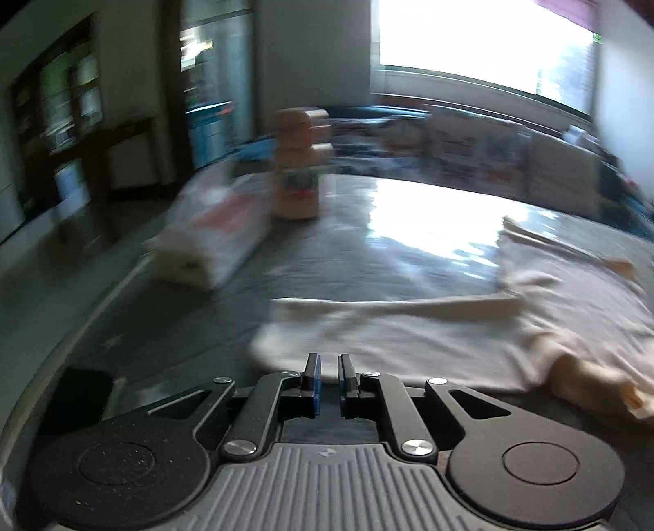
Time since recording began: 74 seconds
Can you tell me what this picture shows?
A black gripper faces a grey table holding a crumpled pale cloth, a plastic bag and a peach-coloured container, with a cushioned seat and a bright window behind.
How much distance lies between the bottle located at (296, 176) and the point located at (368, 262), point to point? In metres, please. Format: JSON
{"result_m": 0.148}
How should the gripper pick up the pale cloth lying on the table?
Pinch a raised fold of the fabric between the jaws and lift it slowly.
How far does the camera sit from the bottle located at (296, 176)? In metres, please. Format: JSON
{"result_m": 0.374}
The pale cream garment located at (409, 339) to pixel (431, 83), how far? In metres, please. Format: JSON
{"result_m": 2.574}
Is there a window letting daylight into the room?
Yes, there is.
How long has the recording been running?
The recording has been running for 74 seconds.
